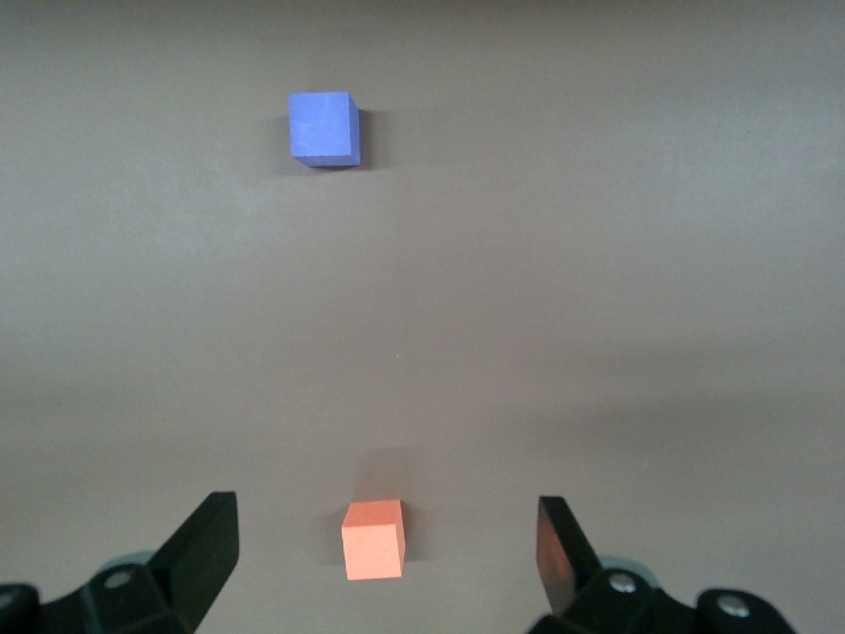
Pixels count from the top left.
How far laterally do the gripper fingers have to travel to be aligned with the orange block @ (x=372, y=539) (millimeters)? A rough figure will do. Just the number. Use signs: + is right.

-43

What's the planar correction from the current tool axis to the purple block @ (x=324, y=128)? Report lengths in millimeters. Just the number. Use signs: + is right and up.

[-84, 205]

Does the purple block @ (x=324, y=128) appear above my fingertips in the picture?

yes

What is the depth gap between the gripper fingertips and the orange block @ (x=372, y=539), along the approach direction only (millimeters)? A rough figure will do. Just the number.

364

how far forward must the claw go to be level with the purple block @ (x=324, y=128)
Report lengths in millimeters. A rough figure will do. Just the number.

357

